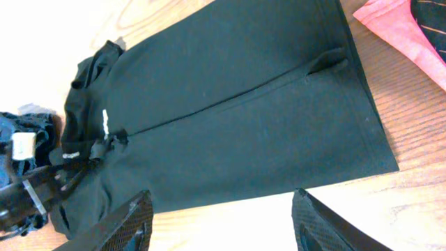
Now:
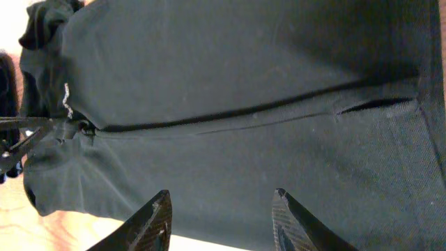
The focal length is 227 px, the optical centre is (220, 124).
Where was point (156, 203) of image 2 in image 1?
on the gripper
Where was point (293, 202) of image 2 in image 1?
on the gripper
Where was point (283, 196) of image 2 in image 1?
on the gripper
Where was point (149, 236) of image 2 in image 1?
on the gripper
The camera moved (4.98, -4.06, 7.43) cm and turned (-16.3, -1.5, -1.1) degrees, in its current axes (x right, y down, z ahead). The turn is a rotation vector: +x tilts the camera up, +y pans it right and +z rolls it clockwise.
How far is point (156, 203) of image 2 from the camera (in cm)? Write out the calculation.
In image 1: it moves with the camera, so can't triangulate
Depth ≈ 8.2 cm
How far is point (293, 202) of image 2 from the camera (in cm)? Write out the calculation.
In image 1: it moves with the camera, so can't triangulate
Depth ≈ 8.2 cm
